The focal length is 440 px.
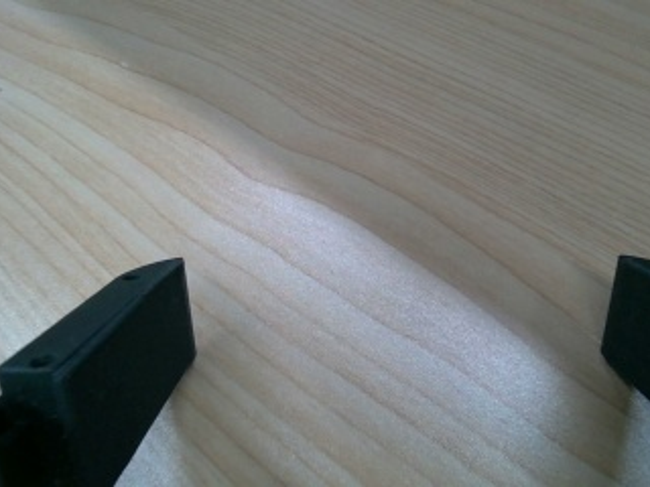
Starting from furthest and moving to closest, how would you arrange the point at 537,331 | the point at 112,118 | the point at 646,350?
the point at 112,118
the point at 537,331
the point at 646,350

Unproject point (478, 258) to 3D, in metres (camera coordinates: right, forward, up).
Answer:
(0.042, 0.118, -0.004)

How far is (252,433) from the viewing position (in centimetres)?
9.8

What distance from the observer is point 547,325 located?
10.7 centimetres

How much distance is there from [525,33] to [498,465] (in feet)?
0.518

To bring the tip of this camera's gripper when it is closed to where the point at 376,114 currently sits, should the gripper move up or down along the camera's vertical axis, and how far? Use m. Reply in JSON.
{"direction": "up", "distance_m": 0.050}

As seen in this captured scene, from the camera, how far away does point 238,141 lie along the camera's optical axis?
0.472ft

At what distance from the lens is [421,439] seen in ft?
0.314

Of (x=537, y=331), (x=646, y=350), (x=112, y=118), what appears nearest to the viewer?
(x=646, y=350)

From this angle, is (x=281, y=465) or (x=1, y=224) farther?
(x=1, y=224)

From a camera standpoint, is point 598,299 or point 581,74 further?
point 581,74

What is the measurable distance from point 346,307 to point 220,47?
0.382 feet

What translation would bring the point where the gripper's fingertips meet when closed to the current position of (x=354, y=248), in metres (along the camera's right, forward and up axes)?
(-0.009, 0.010, 0.005)

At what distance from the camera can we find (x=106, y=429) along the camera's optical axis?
0.207 feet

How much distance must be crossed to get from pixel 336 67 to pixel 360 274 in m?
0.085

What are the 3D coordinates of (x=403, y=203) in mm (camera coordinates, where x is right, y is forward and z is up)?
(23, 128, 12)

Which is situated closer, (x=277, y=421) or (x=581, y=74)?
(x=277, y=421)

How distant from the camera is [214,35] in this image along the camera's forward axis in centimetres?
17.4

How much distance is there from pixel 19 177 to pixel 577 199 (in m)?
0.168

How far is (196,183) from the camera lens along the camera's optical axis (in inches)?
5.33

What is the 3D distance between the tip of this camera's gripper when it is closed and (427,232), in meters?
0.019

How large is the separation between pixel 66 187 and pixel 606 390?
0.156 metres

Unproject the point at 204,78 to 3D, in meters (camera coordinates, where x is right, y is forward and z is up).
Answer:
(-0.043, 0.161, 0.059)

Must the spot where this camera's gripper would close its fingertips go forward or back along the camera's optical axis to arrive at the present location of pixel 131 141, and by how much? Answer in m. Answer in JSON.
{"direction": "forward", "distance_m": 0.034}

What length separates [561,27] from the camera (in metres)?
0.170

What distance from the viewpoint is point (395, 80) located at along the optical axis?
0.514ft

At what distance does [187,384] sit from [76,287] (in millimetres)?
42
